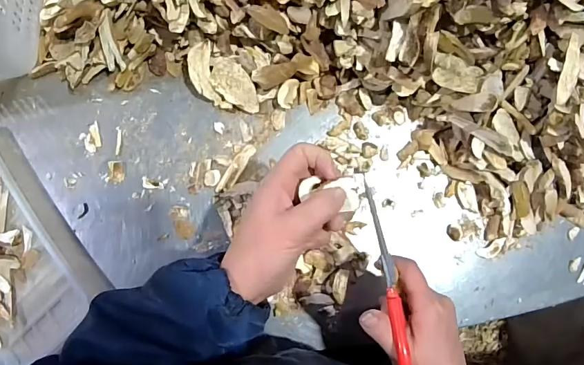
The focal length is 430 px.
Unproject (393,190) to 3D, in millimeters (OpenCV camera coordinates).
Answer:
(107, 8, 442)

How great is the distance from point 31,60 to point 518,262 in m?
0.624

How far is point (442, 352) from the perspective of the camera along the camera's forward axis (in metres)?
0.312

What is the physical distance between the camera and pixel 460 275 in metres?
0.447

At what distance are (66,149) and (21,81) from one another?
11.2cm

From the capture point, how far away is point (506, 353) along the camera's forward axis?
1.008 metres

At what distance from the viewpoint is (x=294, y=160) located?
1.045 feet

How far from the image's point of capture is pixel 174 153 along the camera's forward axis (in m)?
0.434

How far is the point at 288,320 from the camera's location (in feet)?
1.408

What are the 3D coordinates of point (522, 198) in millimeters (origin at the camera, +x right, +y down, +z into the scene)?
(253, 17, 421)

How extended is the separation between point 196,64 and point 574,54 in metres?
0.374

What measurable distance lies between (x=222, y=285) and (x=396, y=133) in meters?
0.257

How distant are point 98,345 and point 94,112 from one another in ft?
0.819

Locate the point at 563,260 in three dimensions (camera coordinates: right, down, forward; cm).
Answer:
(34.3, 9.9, 45.3)

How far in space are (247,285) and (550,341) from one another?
88.3 cm

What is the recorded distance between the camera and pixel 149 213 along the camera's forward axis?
0.430 metres

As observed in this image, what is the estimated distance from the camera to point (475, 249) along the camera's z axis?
448 mm

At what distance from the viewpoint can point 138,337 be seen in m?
0.320
